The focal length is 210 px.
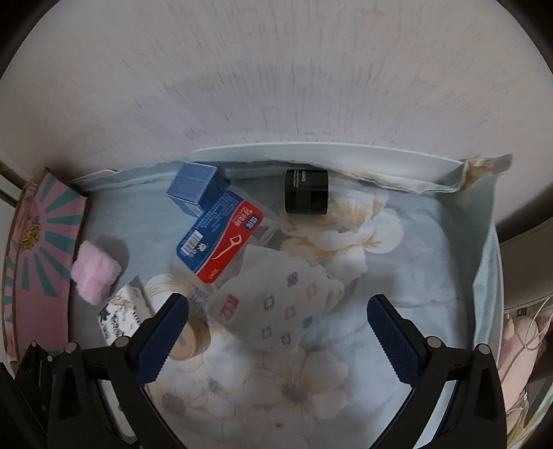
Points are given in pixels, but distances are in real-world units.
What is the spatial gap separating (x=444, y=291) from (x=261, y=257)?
131 mm

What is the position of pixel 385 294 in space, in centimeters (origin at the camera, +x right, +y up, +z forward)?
(7.0, -4.1, 11.9)

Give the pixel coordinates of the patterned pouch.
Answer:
(277, 311)

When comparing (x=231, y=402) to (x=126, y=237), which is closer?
(x=231, y=402)

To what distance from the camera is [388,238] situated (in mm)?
129

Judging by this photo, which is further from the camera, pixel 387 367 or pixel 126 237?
pixel 126 237

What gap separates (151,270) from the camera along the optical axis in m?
0.151

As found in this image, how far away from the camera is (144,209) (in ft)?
0.572

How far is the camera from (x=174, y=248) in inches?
6.06

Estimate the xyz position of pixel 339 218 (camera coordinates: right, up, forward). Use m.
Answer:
(0.043, 0.008, 0.138)

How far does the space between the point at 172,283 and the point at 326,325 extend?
0.113m

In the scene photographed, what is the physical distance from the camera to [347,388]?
10.3 cm

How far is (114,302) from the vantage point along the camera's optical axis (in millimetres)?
129

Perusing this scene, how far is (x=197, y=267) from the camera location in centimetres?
12.9

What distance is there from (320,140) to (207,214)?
0.309ft

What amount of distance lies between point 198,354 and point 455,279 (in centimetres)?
19.3

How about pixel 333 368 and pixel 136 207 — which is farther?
pixel 136 207

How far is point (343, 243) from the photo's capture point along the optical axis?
133mm
